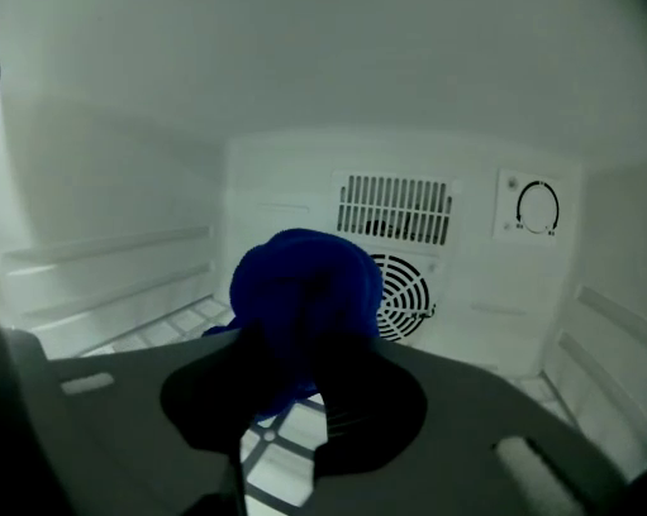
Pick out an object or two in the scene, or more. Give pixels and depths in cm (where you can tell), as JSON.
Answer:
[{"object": "wire shelf", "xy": [270, 440]}, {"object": "bunched blue cloth", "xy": [305, 291], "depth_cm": 8.6}]

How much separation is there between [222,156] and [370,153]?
0.471 feet

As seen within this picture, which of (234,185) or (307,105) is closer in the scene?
(307,105)

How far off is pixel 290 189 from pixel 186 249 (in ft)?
0.381

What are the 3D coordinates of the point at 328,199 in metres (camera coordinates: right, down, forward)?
(0.005, -0.048, 0.151)

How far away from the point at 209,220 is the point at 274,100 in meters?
0.134

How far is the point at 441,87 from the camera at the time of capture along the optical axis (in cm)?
7.3

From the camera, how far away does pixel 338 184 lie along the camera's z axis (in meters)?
0.145

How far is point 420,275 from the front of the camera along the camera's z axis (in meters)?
0.144

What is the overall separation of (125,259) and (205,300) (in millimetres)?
104

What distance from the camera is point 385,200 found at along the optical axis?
5.48 inches

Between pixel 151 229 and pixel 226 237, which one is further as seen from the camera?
pixel 226 237

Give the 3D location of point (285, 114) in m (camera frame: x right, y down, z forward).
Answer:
(-0.026, -0.107, 0.117)

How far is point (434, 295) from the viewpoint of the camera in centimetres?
14.6

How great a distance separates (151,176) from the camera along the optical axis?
104 mm

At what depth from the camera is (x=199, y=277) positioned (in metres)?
0.179

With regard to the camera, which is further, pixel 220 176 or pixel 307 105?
pixel 220 176

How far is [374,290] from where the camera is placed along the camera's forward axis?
0.293ft
